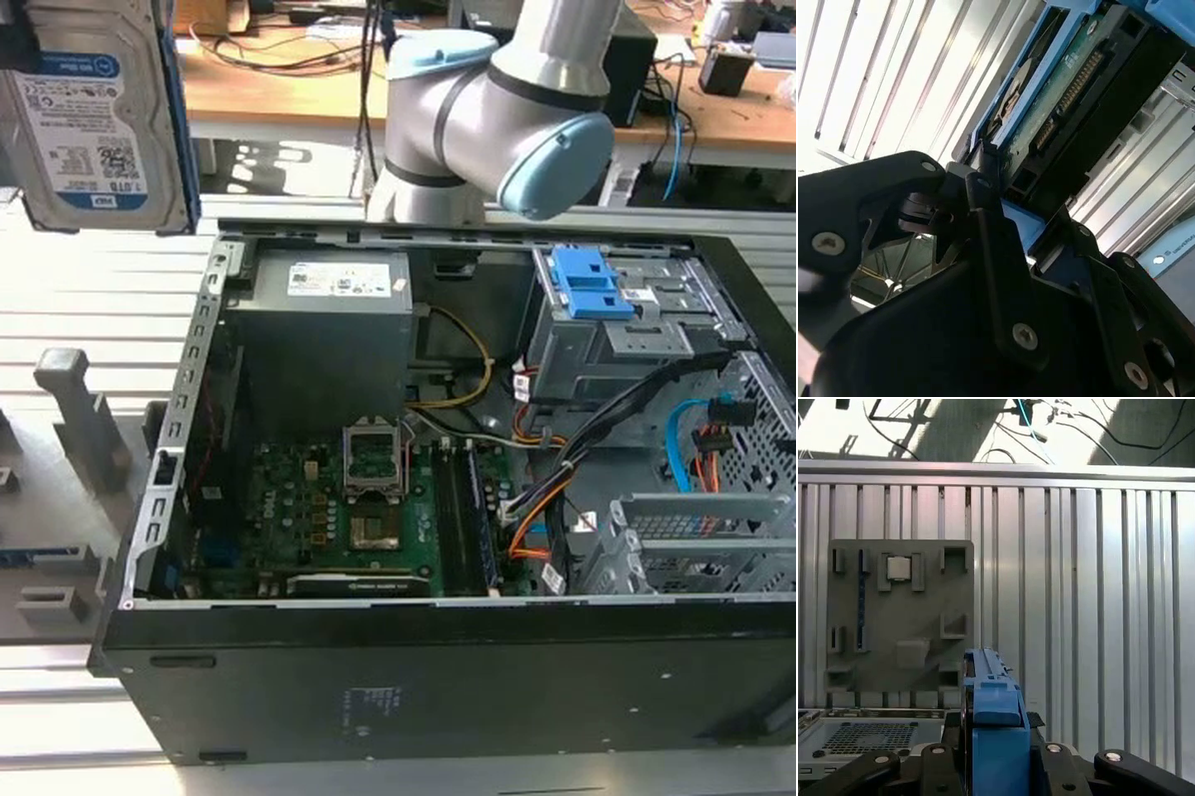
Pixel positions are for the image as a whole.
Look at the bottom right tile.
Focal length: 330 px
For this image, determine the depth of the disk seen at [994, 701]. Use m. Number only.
0.13
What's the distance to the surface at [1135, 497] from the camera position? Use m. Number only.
0.53
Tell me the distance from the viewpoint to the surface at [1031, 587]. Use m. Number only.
0.50
